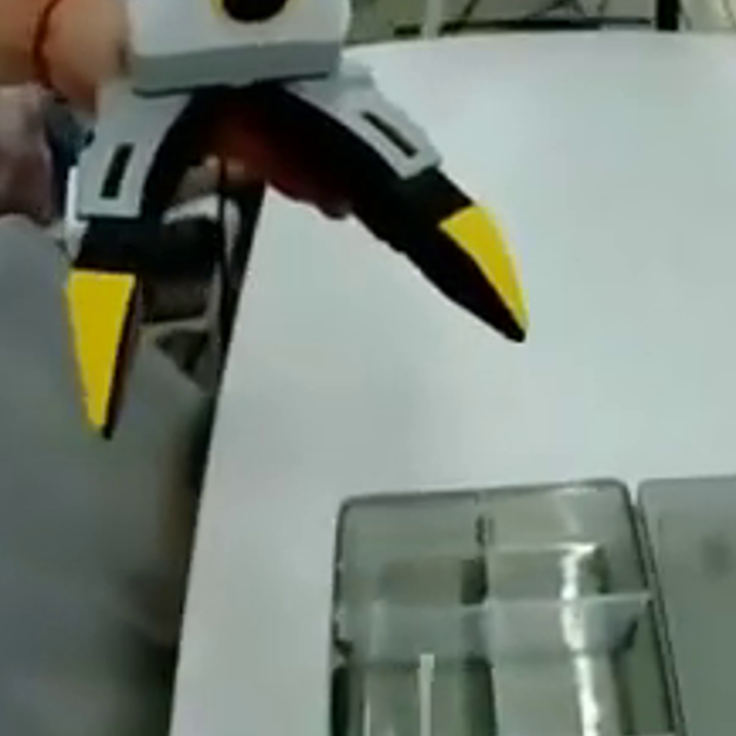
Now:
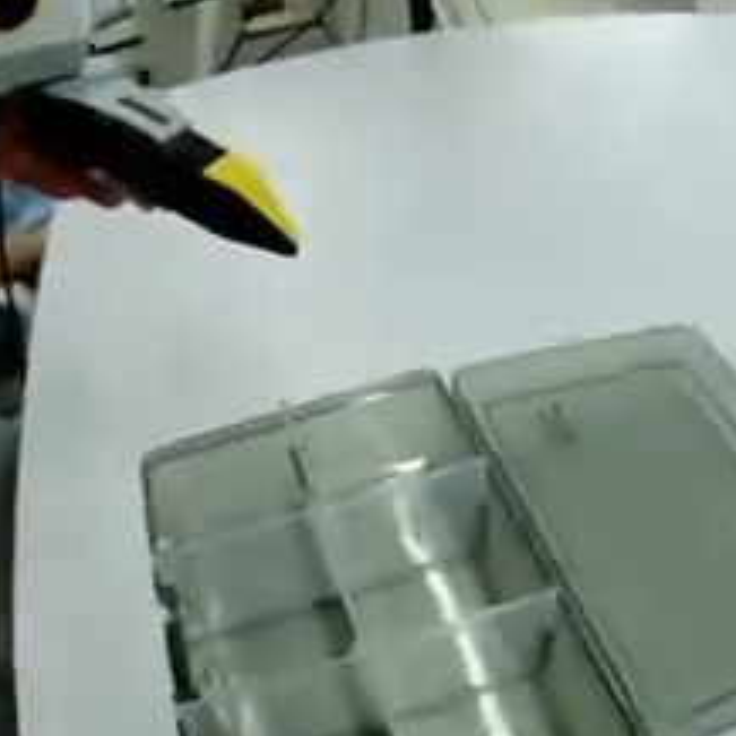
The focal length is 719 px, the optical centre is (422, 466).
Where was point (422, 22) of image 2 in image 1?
[667, 16]
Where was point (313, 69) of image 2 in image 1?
[553, 60]
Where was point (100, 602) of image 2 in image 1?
[274, 612]
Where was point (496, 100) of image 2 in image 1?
[733, 138]
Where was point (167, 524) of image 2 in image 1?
[353, 570]
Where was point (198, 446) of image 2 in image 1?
[395, 499]
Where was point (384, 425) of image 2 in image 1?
[567, 521]
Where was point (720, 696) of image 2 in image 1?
out of view
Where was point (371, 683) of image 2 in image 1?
out of view
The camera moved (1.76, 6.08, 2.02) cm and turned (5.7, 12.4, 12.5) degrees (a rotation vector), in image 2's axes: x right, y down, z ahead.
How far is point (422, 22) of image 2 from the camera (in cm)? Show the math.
Same point in image 1: (667, 16)
Lens distortion: too large to triangulate
Depth by eye: about 88.1 cm
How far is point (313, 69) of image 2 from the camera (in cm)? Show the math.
Same point in image 1: (553, 60)
Lens distortion: too large to triangulate
Depth by eye: about 68.3 cm
